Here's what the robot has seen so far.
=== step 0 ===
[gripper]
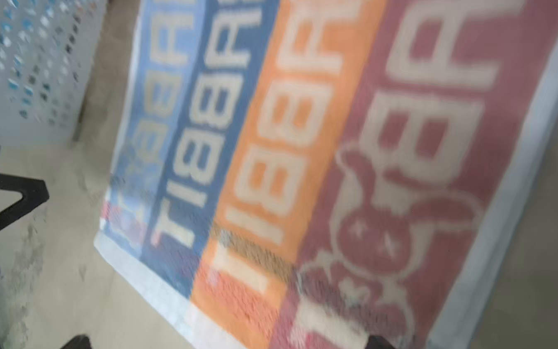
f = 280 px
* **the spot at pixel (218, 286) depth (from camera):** 17.4 cm
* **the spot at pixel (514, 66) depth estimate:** 13.2 cm
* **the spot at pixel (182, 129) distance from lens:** 21.2 cm
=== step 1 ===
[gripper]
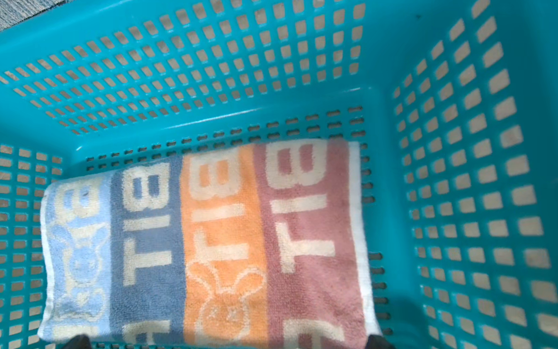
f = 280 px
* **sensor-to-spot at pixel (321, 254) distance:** 19.8 cm
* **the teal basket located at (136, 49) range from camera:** 17.8 cm
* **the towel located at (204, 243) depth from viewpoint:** 20.7 cm
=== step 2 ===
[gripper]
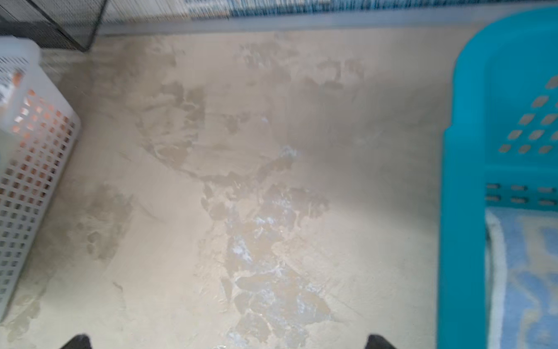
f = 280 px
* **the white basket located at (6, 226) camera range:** 26.4 cm
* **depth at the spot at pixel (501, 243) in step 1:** 13.8 cm
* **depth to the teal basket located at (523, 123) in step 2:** 21.0 cm
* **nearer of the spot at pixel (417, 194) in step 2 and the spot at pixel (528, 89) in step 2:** the spot at pixel (528, 89) in step 2
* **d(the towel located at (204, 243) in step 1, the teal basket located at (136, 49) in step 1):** 13.7 cm
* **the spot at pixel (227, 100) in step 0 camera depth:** 19.5 cm
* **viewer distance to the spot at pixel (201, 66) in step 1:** 19.9 cm
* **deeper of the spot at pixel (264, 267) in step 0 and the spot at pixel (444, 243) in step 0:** the spot at pixel (264, 267) in step 0
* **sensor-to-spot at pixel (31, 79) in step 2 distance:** 26.3 cm
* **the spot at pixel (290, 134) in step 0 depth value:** 17.0 cm
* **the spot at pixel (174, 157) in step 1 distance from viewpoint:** 22.4 cm
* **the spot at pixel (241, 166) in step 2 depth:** 29.3 cm
